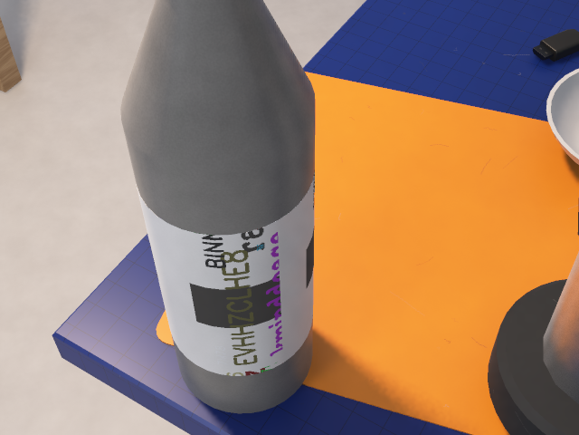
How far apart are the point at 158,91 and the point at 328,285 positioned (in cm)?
23.0

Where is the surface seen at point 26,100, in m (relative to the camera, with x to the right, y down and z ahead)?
(-0.559, -0.249, 1.704)

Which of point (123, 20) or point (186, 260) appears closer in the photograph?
point (186, 260)

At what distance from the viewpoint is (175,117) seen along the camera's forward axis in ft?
0.93

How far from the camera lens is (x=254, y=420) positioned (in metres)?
0.43

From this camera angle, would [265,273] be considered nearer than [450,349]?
Yes

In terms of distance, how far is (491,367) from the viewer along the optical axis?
42.7cm

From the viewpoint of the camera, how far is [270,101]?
286mm

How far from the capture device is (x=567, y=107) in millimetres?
562

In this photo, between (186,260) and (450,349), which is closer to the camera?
(186,260)

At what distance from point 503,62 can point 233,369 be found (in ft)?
1.16

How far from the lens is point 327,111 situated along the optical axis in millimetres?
586

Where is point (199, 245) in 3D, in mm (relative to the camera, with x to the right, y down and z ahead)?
(-36, 11, 322)

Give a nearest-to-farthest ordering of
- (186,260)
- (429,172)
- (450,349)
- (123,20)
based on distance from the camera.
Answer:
1. (186,260)
2. (450,349)
3. (429,172)
4. (123,20)

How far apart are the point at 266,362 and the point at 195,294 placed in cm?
6.5

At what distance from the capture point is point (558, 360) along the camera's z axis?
1.281 ft

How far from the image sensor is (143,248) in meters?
0.51

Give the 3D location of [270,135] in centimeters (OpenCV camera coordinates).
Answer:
(-0.7, -3.0, 29.0)

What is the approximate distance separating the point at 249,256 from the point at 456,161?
26.3 centimetres

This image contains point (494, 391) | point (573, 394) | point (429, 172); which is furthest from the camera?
point (429, 172)

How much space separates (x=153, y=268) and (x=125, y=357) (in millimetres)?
63

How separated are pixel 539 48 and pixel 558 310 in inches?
11.69

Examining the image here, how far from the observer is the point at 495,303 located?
0.47m
